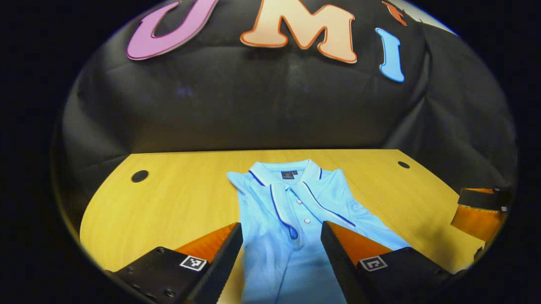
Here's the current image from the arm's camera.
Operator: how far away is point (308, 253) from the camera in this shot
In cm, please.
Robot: 15.7
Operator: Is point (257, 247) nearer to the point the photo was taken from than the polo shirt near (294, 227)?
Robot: yes
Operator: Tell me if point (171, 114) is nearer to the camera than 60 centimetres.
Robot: yes
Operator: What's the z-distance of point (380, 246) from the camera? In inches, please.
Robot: 2.8
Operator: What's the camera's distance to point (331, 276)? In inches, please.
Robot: 4.6
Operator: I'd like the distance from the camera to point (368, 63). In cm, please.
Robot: 34.4
